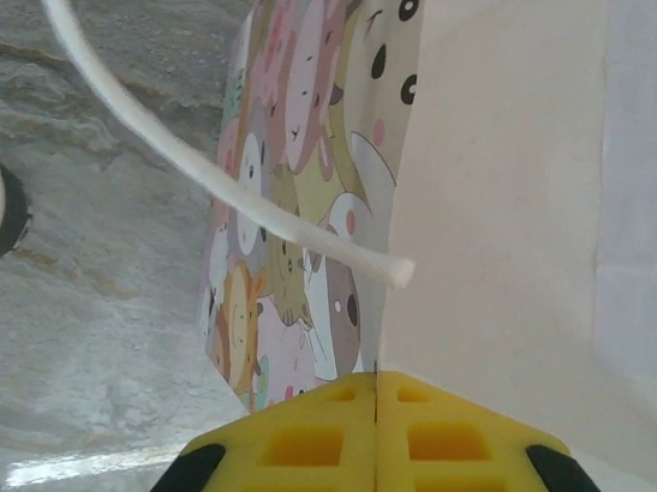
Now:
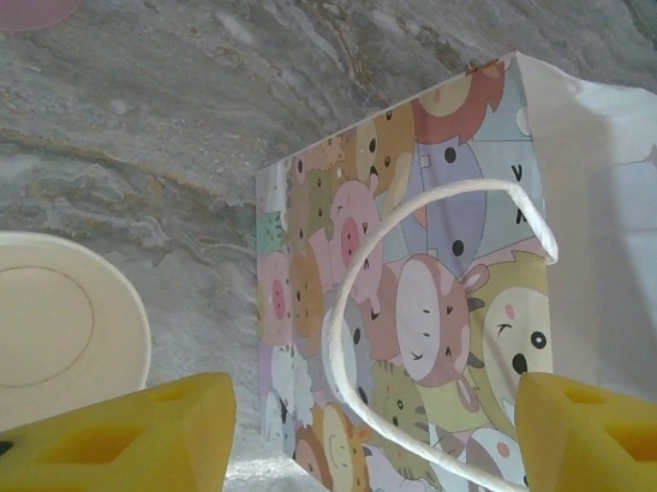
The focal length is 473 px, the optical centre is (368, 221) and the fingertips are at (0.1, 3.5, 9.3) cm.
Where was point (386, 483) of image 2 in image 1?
[270, 343]
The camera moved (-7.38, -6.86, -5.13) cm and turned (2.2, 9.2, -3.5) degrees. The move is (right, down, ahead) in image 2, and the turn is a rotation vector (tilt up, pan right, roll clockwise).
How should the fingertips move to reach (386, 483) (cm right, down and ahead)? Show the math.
Match in image 1: (270, 343)
Lens distortion: small
Without the rotation = (270, 343) rotated by (-2.2, -9.2, 3.5) degrees = (177, 360)
Shift in x = 177 − 386 = -209 px
Pixels from centre = 177 − 368 = -191 px
Depth = (focal length × move right − pixels from centre × move ahead) ÷ shift = (473 × (-7.38) − (-191) × (-5.13)) ÷ (-209) = (-3490.74 − 979.83) ÷ (-209) = -4470.57 ÷ (-209) = 21.4 cm
Right of the camera = (x − centre x) × depth ÷ focal length = (386 − 368) × 21.4 ÷ 473 = 0.8 cm
Down from the camera = (y − centre y) × depth ÷ focal length = (483 − 221) × 21.4 ÷ 473 = 11.9 cm
From the fingertips = (right, down, depth) − fingertips = (0.8, 11.9, 21.4) − (0.1, 3.5, 9.3) = (0.7, 8.4, 12.1) cm
Is that point where the fingertips would close? no
